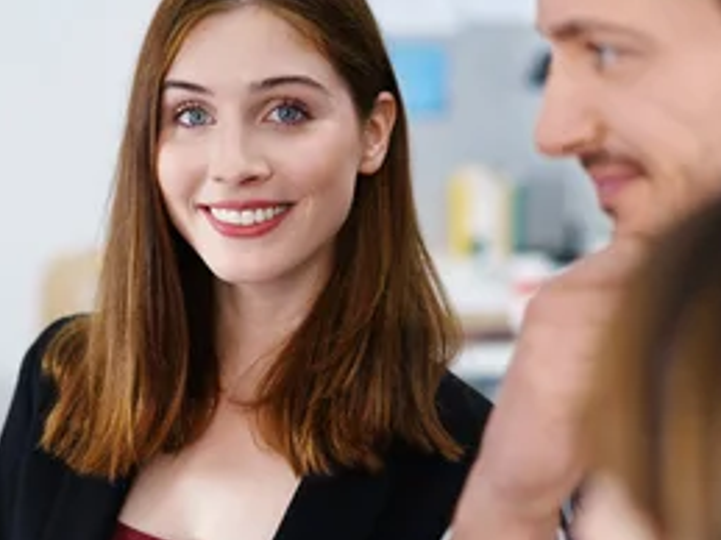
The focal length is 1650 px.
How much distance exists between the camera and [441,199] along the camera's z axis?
14.8 feet

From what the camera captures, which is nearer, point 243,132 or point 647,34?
point 647,34

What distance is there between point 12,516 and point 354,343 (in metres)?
0.37

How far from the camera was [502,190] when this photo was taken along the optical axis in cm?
433

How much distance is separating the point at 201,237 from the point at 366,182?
181 mm

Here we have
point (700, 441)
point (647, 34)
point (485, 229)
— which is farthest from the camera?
point (485, 229)

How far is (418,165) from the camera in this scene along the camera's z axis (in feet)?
14.8

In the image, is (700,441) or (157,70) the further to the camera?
(157,70)

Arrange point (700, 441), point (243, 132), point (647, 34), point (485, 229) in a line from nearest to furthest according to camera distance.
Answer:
1. point (700, 441)
2. point (647, 34)
3. point (243, 132)
4. point (485, 229)

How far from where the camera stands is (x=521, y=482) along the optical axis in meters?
1.04

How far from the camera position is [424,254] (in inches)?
64.7

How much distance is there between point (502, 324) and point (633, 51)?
294cm

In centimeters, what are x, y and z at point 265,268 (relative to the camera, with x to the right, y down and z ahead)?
(-9, 0, 150)

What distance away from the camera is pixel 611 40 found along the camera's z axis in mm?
1020

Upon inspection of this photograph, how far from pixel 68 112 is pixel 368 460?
3016 mm

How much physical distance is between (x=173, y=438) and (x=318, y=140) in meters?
0.31

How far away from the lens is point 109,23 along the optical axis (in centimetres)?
432

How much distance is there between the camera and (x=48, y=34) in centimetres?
432

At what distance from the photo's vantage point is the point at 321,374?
154cm

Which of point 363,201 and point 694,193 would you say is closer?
point 694,193

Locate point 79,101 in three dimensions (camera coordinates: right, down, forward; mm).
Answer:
(-741, -446, 4336)

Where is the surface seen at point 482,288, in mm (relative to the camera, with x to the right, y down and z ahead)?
(296, 45, 4074)

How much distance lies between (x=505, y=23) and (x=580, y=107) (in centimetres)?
349
